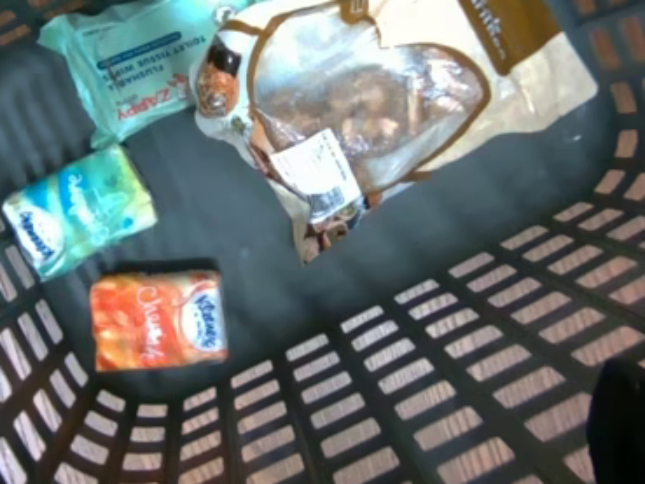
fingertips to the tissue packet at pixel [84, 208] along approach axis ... 20.5 cm
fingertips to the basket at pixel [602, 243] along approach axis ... 18.3 cm
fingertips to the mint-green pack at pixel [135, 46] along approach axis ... 24.3 cm
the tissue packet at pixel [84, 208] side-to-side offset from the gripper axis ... 9.2 cm to the left
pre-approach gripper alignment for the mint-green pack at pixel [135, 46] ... 6.4 cm to the left; 0.8 cm up
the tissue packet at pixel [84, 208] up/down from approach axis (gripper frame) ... 7.2 cm down
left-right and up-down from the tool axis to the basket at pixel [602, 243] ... 18.3 cm to the right; 8.1 cm down
